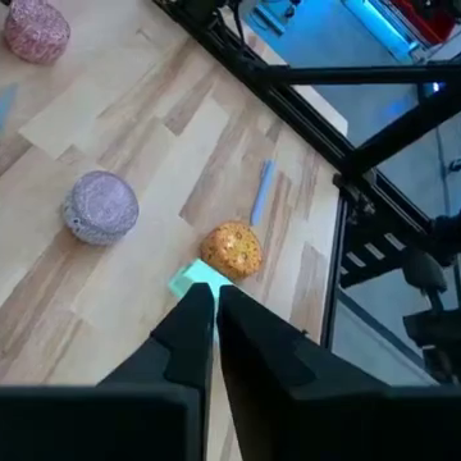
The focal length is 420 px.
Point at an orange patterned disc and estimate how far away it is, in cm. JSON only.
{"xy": [229, 250], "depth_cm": 44.6}
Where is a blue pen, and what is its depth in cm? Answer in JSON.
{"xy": [269, 161], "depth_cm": 65.1}
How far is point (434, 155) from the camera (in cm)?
402.6
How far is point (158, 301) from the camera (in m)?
0.416
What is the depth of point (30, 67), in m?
0.460
